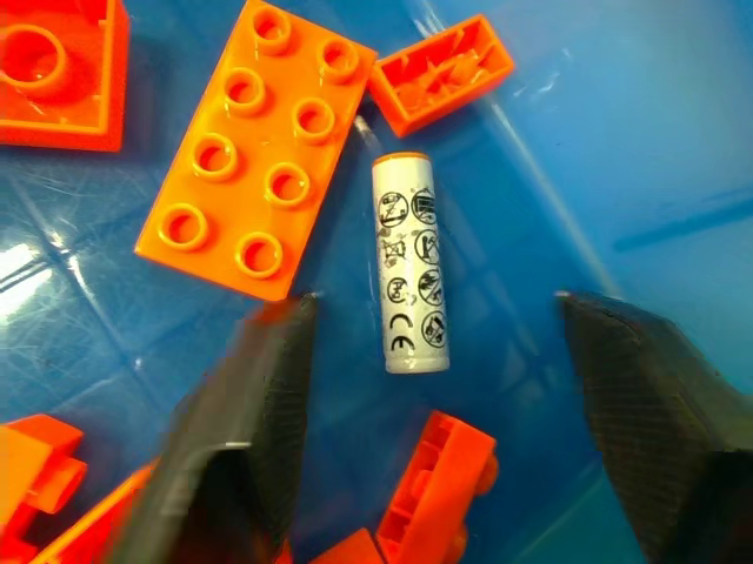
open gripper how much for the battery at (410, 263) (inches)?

about 0.5 in

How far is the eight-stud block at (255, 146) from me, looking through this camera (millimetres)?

about 93 mm

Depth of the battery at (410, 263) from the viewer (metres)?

about 0.103 m

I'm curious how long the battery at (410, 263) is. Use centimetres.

about 4.9 cm

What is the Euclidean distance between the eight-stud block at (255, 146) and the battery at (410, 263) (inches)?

about 1.6 in

